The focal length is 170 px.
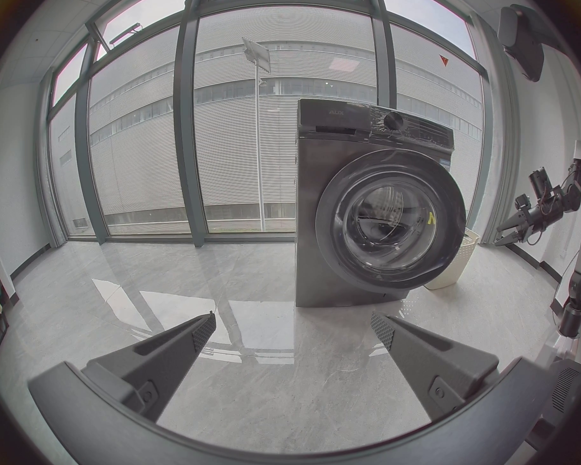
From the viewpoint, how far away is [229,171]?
118.8cm

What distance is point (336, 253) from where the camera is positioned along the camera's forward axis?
586mm

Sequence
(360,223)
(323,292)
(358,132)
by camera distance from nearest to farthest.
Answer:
(358,132) < (360,223) < (323,292)

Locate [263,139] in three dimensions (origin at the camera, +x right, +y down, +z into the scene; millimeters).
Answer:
(-196, -678, 1091)

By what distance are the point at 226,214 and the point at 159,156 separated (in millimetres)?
766

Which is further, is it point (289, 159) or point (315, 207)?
point (289, 159)

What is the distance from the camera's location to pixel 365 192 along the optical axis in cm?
51.0

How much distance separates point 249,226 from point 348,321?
1.053m

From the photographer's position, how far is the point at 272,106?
990 millimetres

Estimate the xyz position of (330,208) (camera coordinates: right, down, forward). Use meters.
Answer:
(0.129, -0.079, 0.526)

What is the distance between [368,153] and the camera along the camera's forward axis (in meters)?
0.446

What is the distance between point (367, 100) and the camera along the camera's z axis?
0.962m

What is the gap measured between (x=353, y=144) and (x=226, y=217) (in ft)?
3.875

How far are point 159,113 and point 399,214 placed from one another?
1.710m

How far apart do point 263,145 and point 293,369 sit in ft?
4.279

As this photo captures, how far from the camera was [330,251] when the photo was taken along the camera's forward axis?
57.5cm

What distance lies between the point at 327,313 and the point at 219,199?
114.8 cm

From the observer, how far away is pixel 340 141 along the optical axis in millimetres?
436

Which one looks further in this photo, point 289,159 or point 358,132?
point 289,159

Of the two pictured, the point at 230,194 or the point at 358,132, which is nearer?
the point at 358,132

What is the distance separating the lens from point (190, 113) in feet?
3.075

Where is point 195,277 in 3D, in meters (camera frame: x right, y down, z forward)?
(-0.598, 0.287, 0.935)

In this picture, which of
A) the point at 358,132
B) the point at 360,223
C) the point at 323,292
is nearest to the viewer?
the point at 358,132
